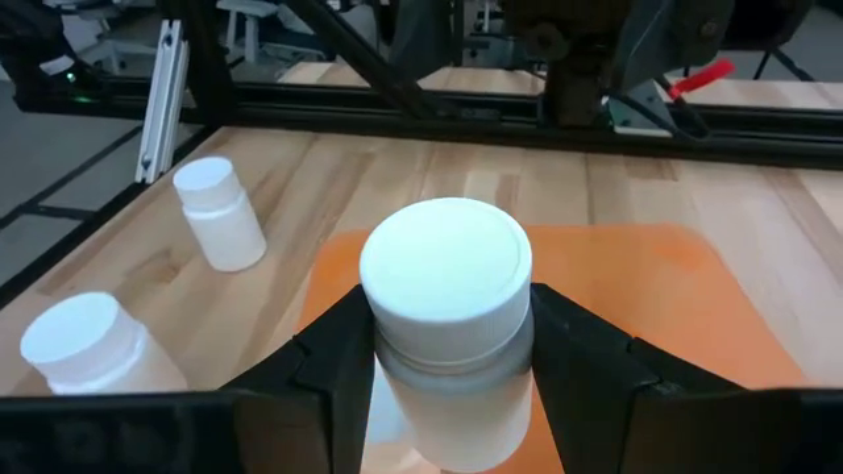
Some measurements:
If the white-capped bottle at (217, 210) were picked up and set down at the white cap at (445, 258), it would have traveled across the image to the right.
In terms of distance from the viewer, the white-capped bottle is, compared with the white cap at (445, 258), farther.
